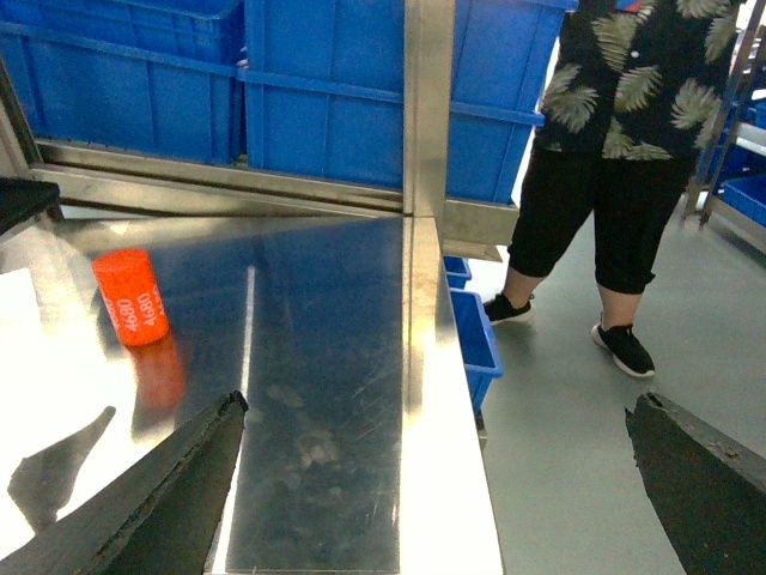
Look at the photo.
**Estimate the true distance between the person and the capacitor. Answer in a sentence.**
A string stretched from the person to the capacitor would measure 1324 mm.

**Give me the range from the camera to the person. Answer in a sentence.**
Seen from the camera, the person lies at a depth of 1348 mm.

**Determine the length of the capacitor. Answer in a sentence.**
The object referred to as the capacitor is roughly 95 mm long.

